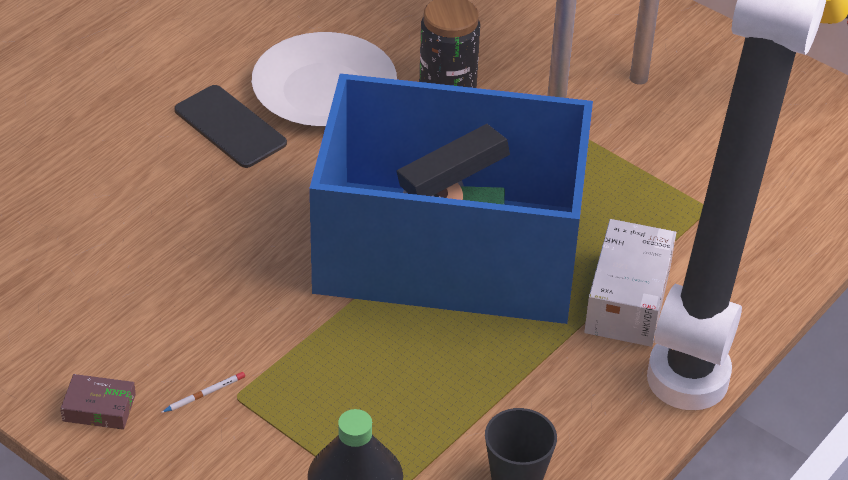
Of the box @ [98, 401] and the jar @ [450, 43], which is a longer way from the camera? The jar
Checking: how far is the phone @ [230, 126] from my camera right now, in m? Around 2.39 m
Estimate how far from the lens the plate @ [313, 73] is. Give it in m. Around 2.47 m
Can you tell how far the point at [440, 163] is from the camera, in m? Around 2.15 m
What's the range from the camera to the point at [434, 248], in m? Around 2.11 m
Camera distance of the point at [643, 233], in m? Around 2.19 m
